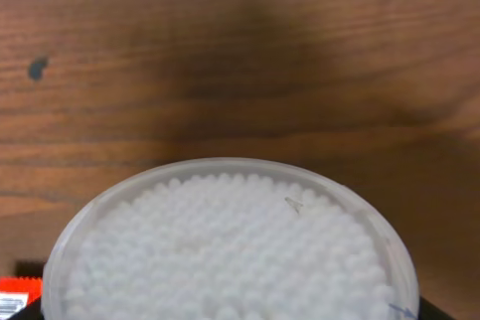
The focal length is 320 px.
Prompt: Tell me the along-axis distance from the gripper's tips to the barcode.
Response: 45 millimetres

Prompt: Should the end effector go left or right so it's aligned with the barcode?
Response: Left

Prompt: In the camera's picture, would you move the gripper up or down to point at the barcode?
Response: Down

